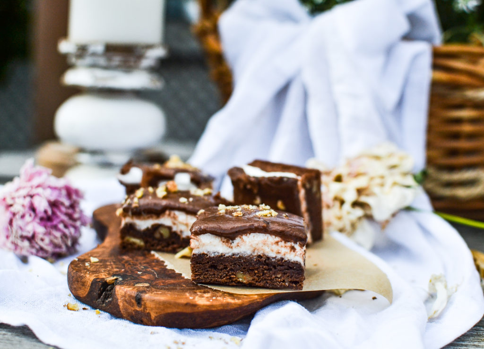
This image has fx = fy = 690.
1. Need depth of the brownie cake base at x=247, y=270 from the camera. Answer in a sentence.
The camera sees the brownie cake base at x=247, y=270 at a depth of 316 millimeters.
2. How far are the white candle holder at x=110, y=99 and the parchment paper at x=317, y=274 from each other? Answer in a sentence.
The direct distance between the white candle holder at x=110, y=99 and the parchment paper at x=317, y=274 works out to 269 millimeters.
3. Estimate the camera's range to the white candle holder at x=110, y=99. Answer in a sentence.
Looking through the camera, the white candle holder at x=110, y=99 is about 532 millimeters away.
4. Say the depth of the wooden serving board at x=154, y=286. Answer in a sentence.
As far as I can tell, the wooden serving board at x=154, y=286 is 306 millimeters from the camera.
5. What's the distance to the parchment paper at x=317, y=274 from the camera position? Answer in a sentence.
Relative to the camera, the parchment paper at x=317, y=274 sits at a depth of 327 millimeters.
6. Let me know the depth of the spot at pixel x=442, y=134. Answer in a sentence.
The scene depth at the spot at pixel x=442, y=134 is 456 millimeters.
7. Which sits in front relative to the camera, the spot at pixel x=462, y=173 or the spot at pixel x=437, y=284? Answer in a sentence.
The spot at pixel x=462, y=173 and the spot at pixel x=437, y=284 differ in depth, and the closer of them is the spot at pixel x=437, y=284.
